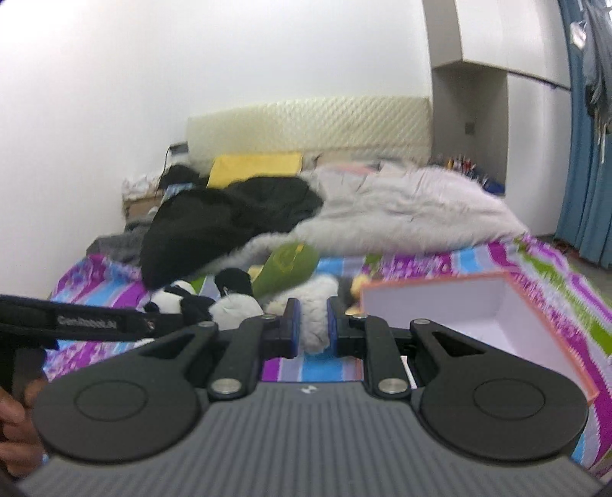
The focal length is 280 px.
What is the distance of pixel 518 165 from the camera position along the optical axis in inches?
60.91

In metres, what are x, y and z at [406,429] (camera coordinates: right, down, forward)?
(0.018, 0.036, 0.042)

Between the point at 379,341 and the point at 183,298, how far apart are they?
0.182 meters

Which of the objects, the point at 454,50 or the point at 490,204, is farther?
the point at 454,50

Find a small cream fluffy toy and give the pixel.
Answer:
[314, 320]

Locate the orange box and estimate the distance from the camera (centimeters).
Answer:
(498, 306), 49.1 centimeters

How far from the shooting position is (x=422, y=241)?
2.524 feet

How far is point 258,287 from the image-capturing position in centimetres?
53.6

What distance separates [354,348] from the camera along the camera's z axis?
91 mm

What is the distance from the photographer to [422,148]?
1922 millimetres

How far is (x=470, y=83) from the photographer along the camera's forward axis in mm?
1710

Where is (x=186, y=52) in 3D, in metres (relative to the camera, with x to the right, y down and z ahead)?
(-0.982, -1.451, 1.740)

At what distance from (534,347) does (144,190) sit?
217.7 centimetres

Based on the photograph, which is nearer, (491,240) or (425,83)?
(491,240)

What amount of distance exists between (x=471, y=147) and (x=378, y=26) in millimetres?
1183

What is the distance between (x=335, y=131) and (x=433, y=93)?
2.686 feet

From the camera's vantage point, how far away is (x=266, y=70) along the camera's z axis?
1826 mm

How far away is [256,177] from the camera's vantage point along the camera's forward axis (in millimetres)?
1120

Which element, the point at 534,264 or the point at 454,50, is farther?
the point at 454,50
